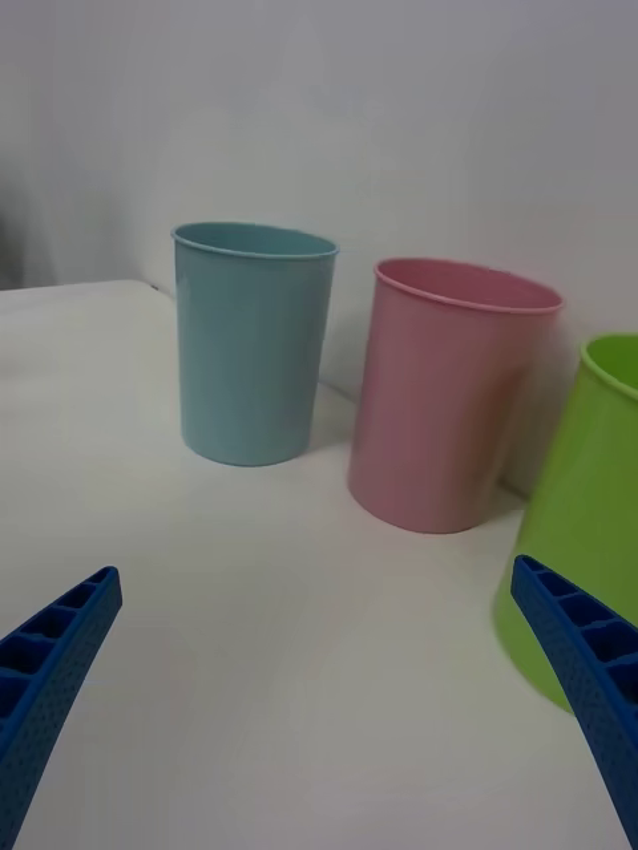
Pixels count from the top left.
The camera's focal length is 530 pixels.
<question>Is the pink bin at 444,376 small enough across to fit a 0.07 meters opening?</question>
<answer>No.</answer>
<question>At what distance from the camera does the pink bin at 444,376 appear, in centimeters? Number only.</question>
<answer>41.3</answer>
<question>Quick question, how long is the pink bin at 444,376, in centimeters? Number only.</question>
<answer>26.4</answer>
